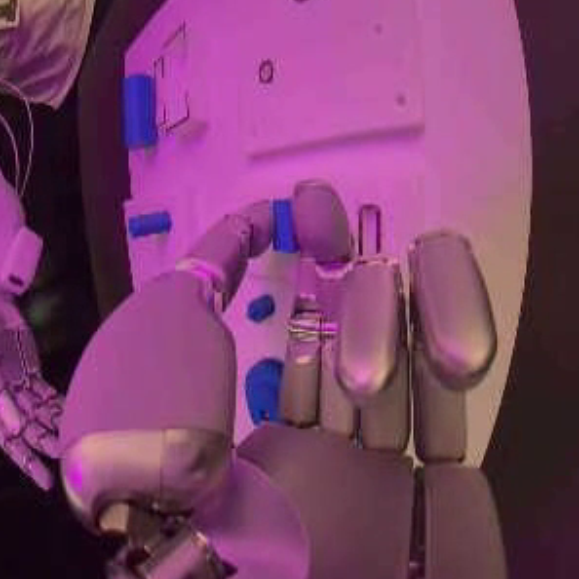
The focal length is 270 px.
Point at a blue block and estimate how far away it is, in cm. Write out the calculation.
Position in the image: (141, 127)
Edge pixels: (140, 75), (140, 147)
Apparent size = 147 - 75 = 72 px
Physical size ~ 5.8 cm
Distance from the camera = focal length * physical size / apparent size = 270 * 5.8 / 72 = 21.8 cm
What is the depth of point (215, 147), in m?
0.186
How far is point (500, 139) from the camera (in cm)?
8.3
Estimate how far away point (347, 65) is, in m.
0.113
